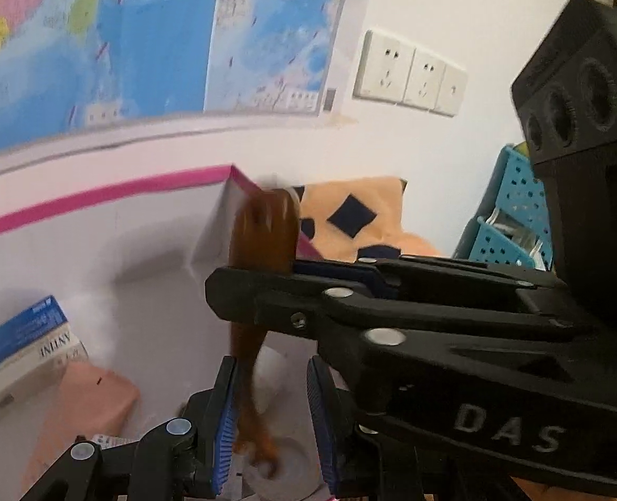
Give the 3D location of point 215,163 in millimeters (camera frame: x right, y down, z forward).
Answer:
(-90, -87, 301)

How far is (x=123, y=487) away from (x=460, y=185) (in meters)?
0.743

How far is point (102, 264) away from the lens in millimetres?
235

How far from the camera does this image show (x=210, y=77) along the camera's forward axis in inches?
9.60

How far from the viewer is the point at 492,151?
665mm

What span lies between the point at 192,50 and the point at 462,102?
0.454 m

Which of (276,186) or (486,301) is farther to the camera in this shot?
(276,186)

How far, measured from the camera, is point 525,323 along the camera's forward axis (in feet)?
0.203

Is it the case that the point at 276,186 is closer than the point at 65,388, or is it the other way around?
the point at 65,388

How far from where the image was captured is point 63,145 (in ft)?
0.637

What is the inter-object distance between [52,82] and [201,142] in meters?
0.150

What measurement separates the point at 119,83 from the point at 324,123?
0.224 metres

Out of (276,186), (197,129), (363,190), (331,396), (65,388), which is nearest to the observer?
(331,396)

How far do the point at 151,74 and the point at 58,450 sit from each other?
28.1 centimetres

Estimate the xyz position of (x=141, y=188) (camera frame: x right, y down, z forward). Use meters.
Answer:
(-0.126, -0.051, 0.222)

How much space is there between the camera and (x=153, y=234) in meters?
0.255

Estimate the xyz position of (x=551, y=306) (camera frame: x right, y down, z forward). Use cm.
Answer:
(7.3, 1.4, 7.6)

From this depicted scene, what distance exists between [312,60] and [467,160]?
0.457 m

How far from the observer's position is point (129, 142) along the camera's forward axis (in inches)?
9.19

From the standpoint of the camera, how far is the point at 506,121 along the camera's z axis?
2.046ft

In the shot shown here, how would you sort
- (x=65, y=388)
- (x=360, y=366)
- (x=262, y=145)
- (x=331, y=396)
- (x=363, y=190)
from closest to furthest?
(x=360, y=366) < (x=331, y=396) < (x=65, y=388) < (x=262, y=145) < (x=363, y=190)

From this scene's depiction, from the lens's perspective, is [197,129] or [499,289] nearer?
[499,289]

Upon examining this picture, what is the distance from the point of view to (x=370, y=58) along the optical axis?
32.1 cm
